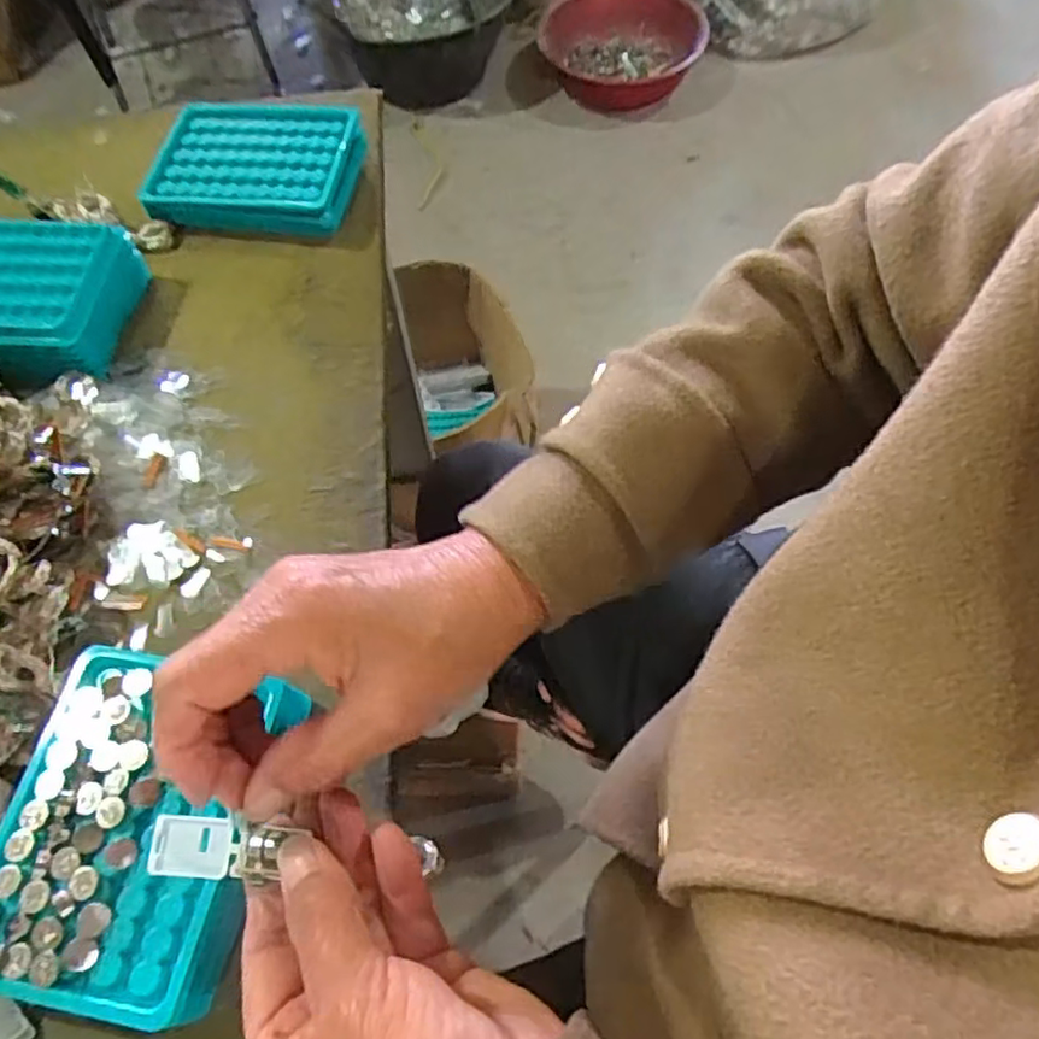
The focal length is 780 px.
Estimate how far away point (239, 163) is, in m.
0.503
